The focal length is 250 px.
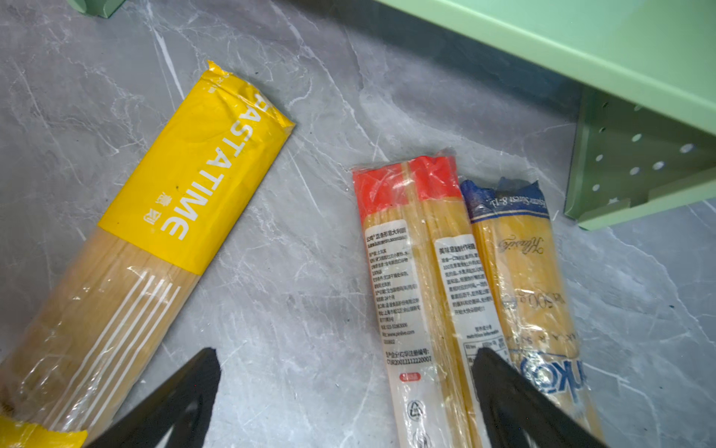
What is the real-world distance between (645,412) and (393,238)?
8.94 inches

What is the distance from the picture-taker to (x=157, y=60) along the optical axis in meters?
0.25

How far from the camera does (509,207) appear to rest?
0.19 m

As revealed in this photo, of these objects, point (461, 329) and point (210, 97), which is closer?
point (461, 329)

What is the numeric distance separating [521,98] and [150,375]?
0.40 meters

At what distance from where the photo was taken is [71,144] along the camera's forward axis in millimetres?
219

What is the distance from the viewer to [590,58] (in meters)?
0.11

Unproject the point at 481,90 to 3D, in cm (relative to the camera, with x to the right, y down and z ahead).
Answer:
(13.9, -12.3, 26.2)

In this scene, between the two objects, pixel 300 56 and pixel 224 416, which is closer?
pixel 224 416

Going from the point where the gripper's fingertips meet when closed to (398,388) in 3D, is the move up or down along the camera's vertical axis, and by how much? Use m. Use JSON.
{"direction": "down", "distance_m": 0.054}

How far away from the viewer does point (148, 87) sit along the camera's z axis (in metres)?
0.24

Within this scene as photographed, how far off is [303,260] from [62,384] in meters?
0.16

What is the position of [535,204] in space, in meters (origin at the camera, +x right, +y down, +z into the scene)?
(0.146, -0.008, 0.196)

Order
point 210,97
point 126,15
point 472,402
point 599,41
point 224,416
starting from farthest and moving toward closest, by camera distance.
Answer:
point 126,15 > point 210,97 > point 224,416 > point 472,402 > point 599,41

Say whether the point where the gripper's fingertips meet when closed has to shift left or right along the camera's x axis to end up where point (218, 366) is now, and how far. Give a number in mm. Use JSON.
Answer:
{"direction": "left", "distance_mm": 48}

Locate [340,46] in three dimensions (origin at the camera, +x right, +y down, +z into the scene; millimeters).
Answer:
(-9, -168, 266)

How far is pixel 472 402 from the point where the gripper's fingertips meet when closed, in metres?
0.11

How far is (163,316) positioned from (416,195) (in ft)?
0.64

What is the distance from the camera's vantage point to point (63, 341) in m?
0.15

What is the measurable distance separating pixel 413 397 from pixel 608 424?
0.519 ft

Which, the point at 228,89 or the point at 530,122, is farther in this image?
the point at 530,122

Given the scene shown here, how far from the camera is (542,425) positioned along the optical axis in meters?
0.06

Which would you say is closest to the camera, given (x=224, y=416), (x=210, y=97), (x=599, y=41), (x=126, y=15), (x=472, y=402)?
(x=599, y=41)

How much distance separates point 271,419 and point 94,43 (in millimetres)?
361

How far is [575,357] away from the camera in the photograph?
0.17m

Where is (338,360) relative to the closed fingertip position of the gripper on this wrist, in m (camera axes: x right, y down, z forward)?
(-0.006, 0.050, 0.092)

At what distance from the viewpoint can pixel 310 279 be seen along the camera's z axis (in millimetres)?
201
